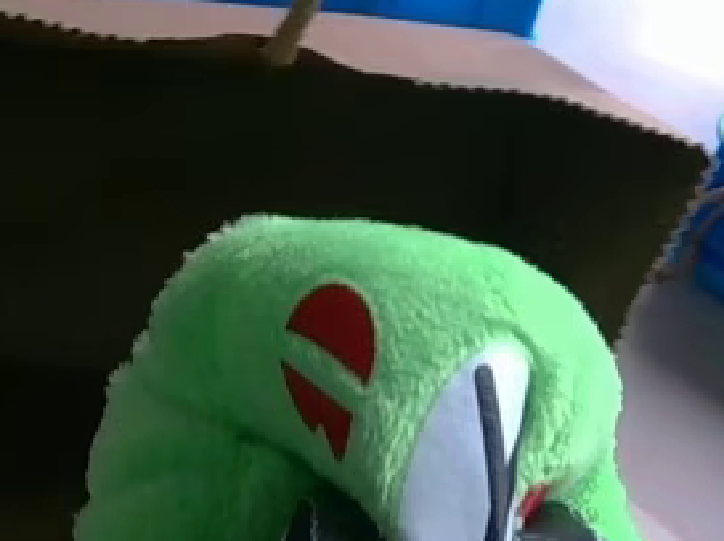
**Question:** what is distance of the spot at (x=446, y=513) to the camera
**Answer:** 7.4 cm or so.

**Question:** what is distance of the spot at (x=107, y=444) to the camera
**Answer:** 11.0 cm or so.

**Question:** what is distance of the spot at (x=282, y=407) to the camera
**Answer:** 8.7 cm or so.

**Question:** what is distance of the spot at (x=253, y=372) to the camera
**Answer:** 9.2 cm or so.

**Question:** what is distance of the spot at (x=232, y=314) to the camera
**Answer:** 9.6 cm or so.

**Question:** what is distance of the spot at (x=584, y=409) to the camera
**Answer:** 8.6 cm or so.

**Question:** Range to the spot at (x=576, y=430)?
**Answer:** 8.4 cm or so.

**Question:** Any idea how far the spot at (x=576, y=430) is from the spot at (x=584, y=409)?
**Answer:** Somewhere around 0.3 cm.

